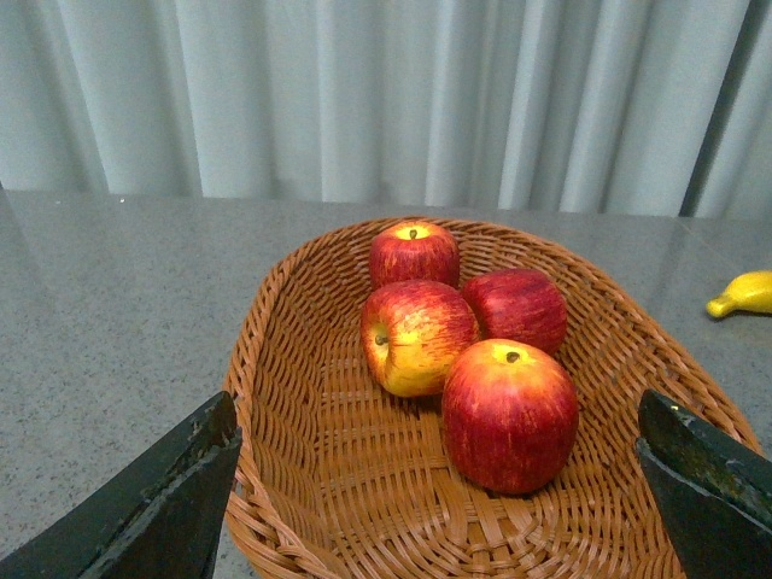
I need the distance between the fingertips and the banana at (x=749, y=292). Use millimetres. Answer in JSON. Answer: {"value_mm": 437}
How far must the arm move sideways so the gripper is aligned with the apple basket at (x=350, y=489) (millimetres)? Answer in JSON. Use signs: + is left. Answer: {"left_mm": 27}
how far is the apple basket at (x=350, y=489) in front of gripper along the direction its pointing
Use millimetres. Answer in JSON. Answer: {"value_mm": 84}
